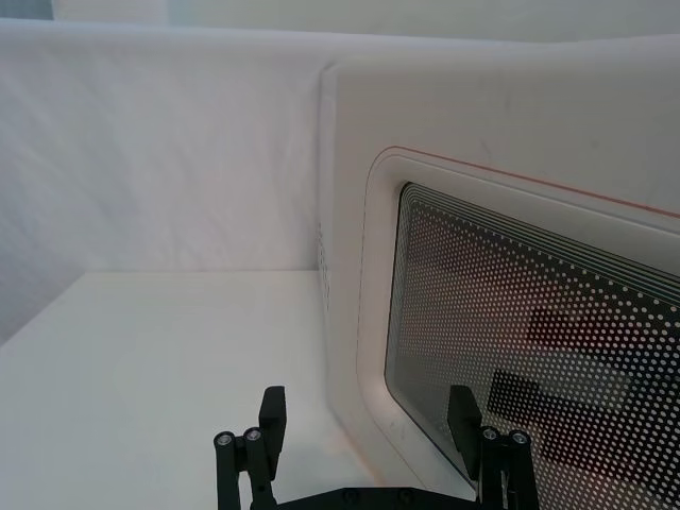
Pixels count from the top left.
When the point at (158, 422) and the point at (645, 290) are compared by distance to the camera, the closer is the point at (645, 290).
The point at (579, 396) has a depth from the camera of 14 centimetres.
The Euclidean distance from the point at (260, 310) to the point at (213, 21) measures 37 centimetres.
Seen from the camera, the point at (380, 97) lies at a depth of 20 centimetres.
Seen from the camera, the point at (623, 17) lies further off than the point at (260, 310) by about 13 centimetres.
The direct distance between the point at (579, 396) and the point at (645, 290) works out to 5 centimetres.
